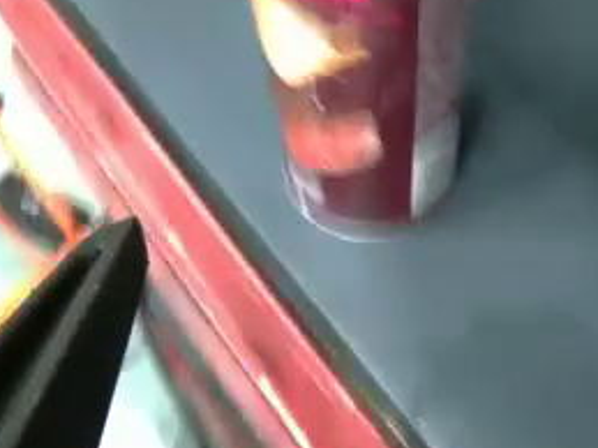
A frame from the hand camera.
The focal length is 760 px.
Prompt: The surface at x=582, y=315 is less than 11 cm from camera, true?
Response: No

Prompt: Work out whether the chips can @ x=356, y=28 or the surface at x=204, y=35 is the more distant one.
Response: The surface at x=204, y=35 lies farther out.

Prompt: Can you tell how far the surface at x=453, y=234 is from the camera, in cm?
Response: Somewhere near 27.9 cm.

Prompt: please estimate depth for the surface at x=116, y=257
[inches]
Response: It's about 4.4 in away.

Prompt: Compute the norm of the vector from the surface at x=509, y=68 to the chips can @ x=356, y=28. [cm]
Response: Around 14.9 cm, point to point.

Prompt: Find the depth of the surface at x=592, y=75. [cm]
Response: 31.1 cm or so.

